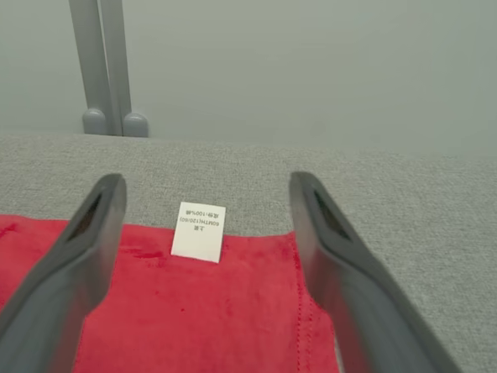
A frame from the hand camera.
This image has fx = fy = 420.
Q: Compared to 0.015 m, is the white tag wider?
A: Yep.
